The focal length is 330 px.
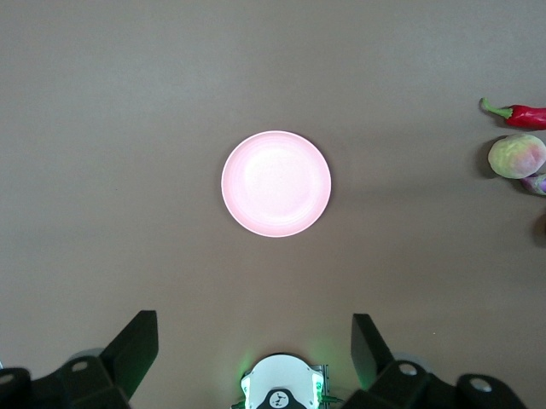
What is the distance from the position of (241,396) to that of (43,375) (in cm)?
47.2

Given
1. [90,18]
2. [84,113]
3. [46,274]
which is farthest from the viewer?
[46,274]

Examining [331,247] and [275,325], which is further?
[275,325]

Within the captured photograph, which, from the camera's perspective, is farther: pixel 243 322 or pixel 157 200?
pixel 243 322

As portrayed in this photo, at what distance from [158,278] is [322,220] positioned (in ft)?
1.19

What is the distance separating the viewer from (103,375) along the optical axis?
10.0 cm

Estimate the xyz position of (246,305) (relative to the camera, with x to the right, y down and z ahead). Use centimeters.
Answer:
(-6.3, 20.9, 70.9)

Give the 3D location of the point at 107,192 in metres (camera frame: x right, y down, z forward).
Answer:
(-0.326, -0.031, 0.636)

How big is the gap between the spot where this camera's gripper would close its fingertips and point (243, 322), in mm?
591

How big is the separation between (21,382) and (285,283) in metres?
0.61

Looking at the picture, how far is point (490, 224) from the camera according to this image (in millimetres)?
642

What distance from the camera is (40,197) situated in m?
0.64

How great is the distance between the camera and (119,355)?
0.378 ft

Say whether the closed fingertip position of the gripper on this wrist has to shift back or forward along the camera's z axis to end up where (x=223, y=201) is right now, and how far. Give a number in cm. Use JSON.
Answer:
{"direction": "forward", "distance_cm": 47.3}

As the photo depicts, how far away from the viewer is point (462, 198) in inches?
24.70

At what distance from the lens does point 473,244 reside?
65.5 centimetres

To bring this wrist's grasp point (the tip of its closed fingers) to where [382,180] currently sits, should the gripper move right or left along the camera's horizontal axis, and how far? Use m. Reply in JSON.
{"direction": "right", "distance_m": 0.211}

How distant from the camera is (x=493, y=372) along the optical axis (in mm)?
747

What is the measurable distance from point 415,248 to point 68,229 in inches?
27.54

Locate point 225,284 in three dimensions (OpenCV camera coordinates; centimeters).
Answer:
(-10.5, 16.0, 69.3)

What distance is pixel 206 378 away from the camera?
2.531ft

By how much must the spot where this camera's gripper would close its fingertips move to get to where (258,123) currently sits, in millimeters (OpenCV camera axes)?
(-20, -213, 428)

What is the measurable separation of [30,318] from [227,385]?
0.47 m

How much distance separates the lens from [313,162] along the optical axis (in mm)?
597

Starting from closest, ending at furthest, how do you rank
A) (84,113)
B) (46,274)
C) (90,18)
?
(90,18) < (84,113) < (46,274)

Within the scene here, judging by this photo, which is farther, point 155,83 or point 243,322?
point 243,322

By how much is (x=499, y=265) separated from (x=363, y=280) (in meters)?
0.28
